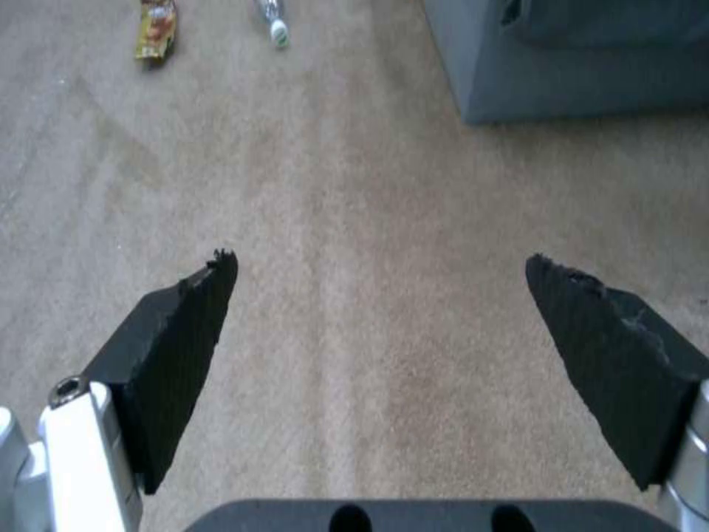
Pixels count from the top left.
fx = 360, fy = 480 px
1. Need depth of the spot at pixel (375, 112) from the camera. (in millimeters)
approximately 610 mm
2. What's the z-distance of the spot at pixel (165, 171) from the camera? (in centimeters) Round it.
approximately 56 cm
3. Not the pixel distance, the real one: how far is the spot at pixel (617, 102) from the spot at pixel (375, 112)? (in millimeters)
approximately 381 mm
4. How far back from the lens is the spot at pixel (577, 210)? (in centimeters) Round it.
approximately 50 cm
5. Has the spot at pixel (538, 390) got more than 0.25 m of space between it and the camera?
yes
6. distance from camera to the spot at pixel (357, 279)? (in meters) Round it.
approximately 0.45 m
